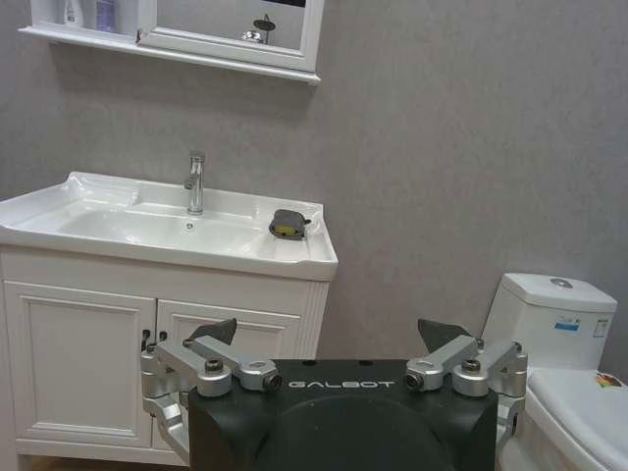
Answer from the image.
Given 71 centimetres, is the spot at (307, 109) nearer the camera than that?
Nope
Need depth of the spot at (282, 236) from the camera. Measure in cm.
110.6 centimetres
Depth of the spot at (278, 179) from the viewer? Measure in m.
1.268 metres
